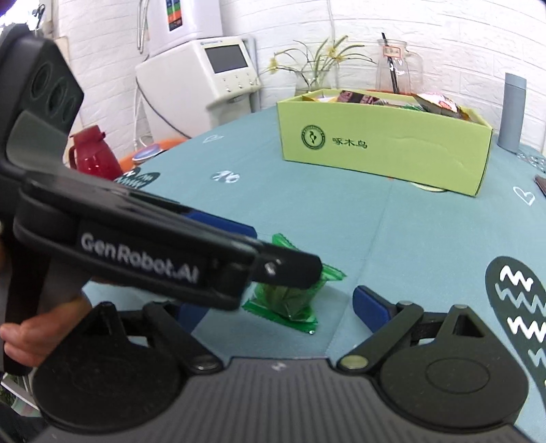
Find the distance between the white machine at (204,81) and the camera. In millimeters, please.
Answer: 638 millimeters
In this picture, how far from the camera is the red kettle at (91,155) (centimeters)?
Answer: 47.7 centimeters
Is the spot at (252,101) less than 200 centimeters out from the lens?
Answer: Yes
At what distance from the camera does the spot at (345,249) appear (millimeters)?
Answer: 205 millimeters
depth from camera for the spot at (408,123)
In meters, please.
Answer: 0.243 meters
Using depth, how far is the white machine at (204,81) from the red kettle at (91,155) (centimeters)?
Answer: 38.3 centimeters
